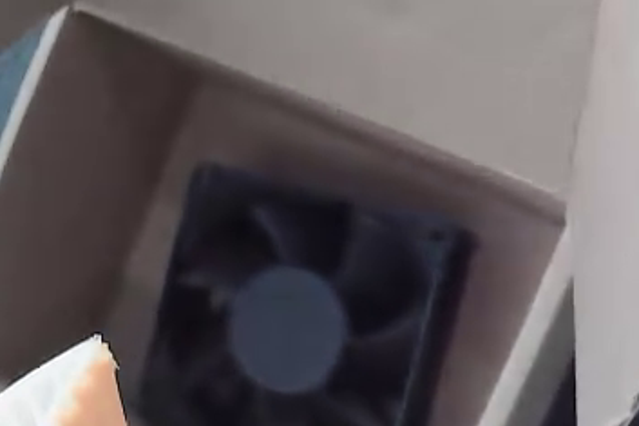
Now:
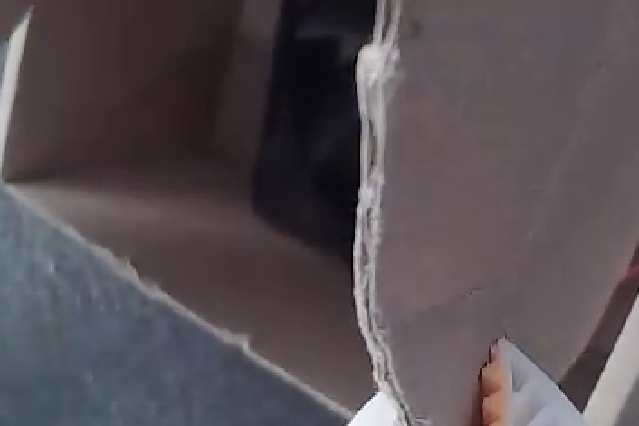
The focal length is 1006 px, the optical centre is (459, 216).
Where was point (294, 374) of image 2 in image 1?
out of view
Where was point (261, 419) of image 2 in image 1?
out of view
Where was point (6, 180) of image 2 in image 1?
out of view
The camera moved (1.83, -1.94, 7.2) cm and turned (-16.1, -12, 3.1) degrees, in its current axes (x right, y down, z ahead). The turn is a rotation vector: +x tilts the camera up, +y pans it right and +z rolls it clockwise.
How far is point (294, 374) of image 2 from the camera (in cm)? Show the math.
In image 1: out of view, so can't triangulate
Depth by eye ~ 20.8 cm
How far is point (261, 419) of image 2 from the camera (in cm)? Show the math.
In image 1: out of view, so can't triangulate
Depth by eye ~ 33.0 cm
